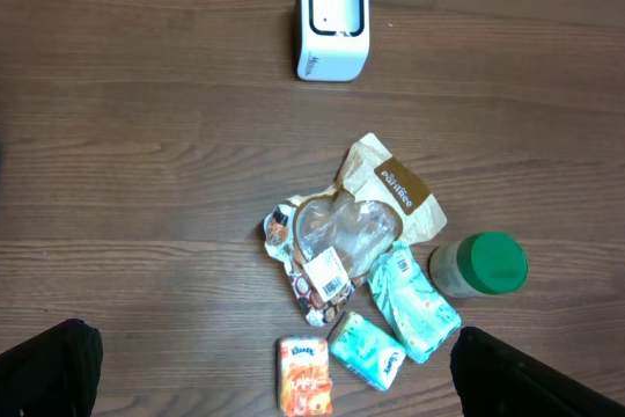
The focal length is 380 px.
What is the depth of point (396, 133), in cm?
51.8
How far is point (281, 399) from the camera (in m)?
0.377
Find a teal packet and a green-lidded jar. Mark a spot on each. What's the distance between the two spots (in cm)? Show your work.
Teal packet: pixel (423, 319), depth ≈ 42.0 cm
Green-lidded jar: pixel (476, 265), depth ≈ 38.6 cm
Difference in the image plane ≈ 7.7 cm
Depth difference = 42.0 - 38.6 = 3.4 cm
Distance = √(difference in the image plane² + depth difference²) = √(7.7² + 3.4²) = 8.4 cm
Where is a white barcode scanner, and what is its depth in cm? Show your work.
Pixel: (332, 24)
Edges: (296, 41), (368, 41)
Apparent size = 368 - 296 = 72 px
True size ≈ 9.2 cm
Depth = focal length · true size / apparent size = 380 · 9.2 / 72 = 48.6 cm
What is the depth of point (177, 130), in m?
0.472
